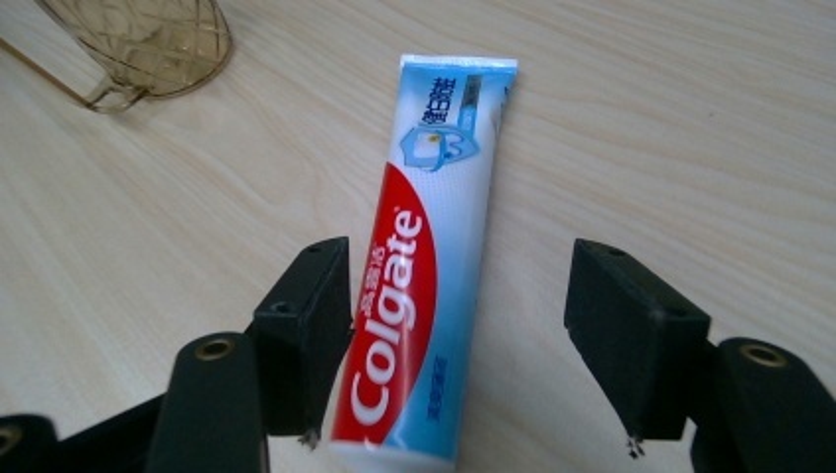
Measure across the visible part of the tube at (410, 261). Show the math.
Real size ≈ 3.8 cm
Edge pixels: (370, 255), (477, 272)
Apparent size = √((477 − 370)² + (272 − 255)²) = 108 px
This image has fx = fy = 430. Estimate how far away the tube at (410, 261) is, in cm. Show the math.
Distance = focal length × real size ÷ apparent size = 430 × 3.8 ÷ 108 = 15.1 cm
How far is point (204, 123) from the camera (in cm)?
23.1
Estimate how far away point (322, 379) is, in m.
0.08
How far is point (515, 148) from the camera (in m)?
0.20
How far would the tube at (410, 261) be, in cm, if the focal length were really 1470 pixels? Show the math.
Distance = focal length × real size ÷ apparent size = 1470 × 3.8 ÷ 108 = 51.7 cm
